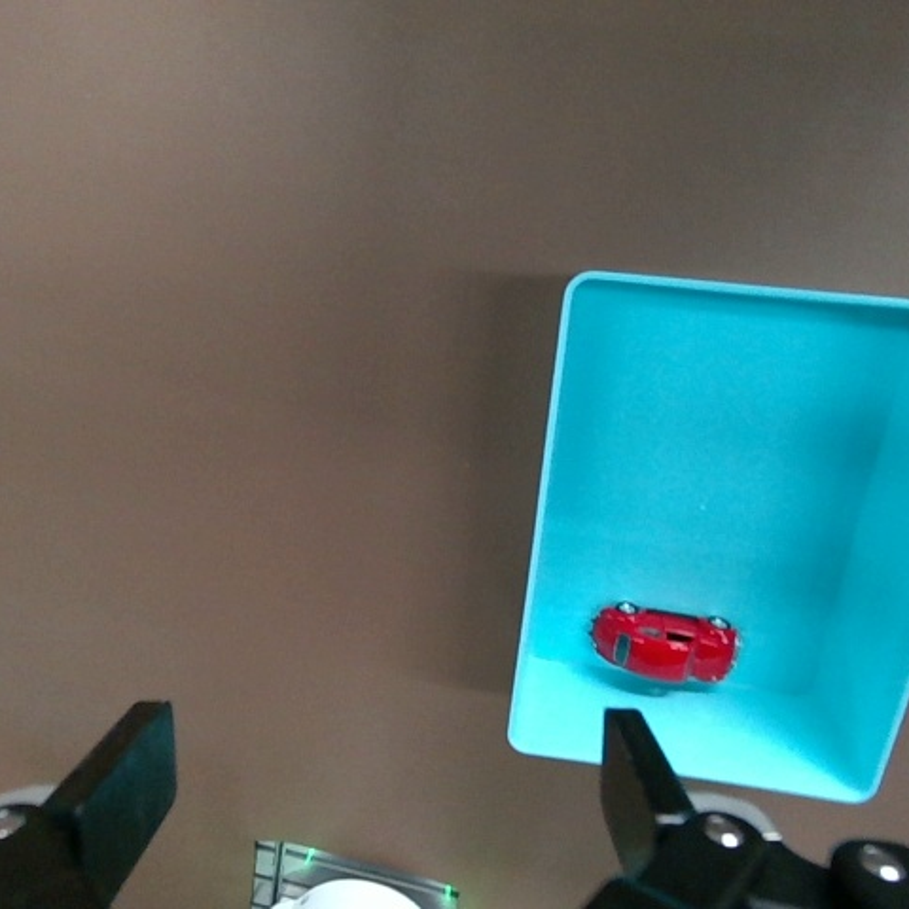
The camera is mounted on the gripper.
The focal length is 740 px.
The separation between the fingertips and the toy at 658,644 measures 38 cm.
From the hand's current position, the box at 767,459 is to the right.
Measured along the approach axis, the fingertips are short of the box at 767,459 by 33 cm.
